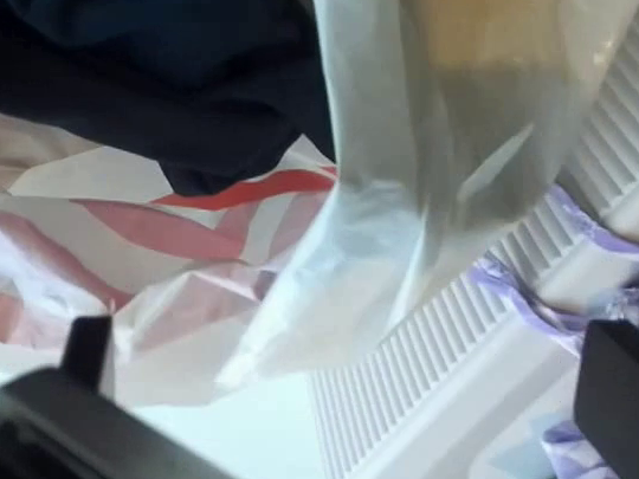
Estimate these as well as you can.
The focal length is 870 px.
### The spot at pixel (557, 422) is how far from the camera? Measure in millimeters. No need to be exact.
The spot at pixel (557, 422) sits about 385mm away.

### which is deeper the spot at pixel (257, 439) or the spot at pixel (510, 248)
The spot at pixel (257, 439) is further.

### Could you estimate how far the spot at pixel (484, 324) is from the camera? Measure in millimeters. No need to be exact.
It's 354mm away.

